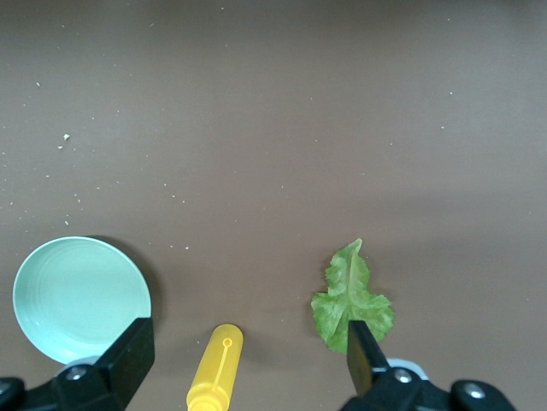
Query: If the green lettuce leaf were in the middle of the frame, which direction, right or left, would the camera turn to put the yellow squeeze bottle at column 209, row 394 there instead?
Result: left
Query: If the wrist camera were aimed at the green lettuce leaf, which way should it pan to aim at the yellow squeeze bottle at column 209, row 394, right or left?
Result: left
